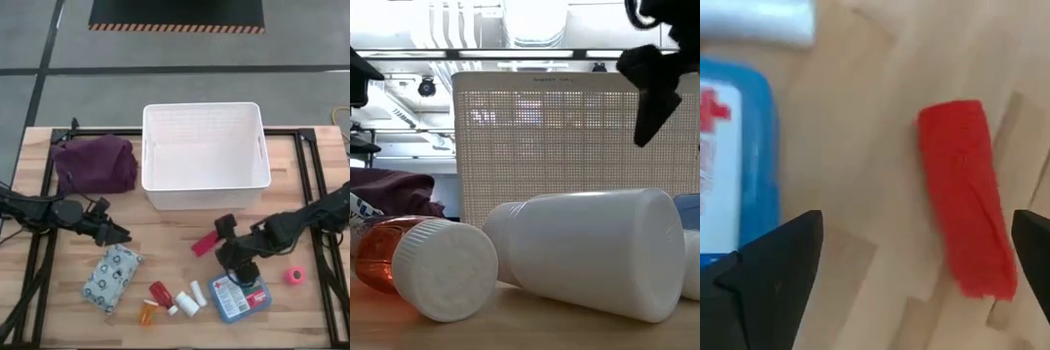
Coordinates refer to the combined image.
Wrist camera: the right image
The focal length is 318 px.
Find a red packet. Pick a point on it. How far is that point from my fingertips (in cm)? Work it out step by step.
Where the fingertips would meet: at (927, 229), depth ≈ 10.9 cm
Red packet: at (965, 227), depth ≈ 18.3 cm
Forward = object depth - fingertip depth = 18.3 - 10.9 = 7.4 cm
Right of the fingertips ≈ 2.9 cm
Down from the fingertips ≈ 1.1 cm
Distance = sqrt(forward^2 + right^2 + down^2) = sqrt(7.4^2 + 2.9^2 + 1.1^2) = 8.0 cm
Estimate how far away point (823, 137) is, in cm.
18.2
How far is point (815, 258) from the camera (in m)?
0.097
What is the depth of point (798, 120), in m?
0.178
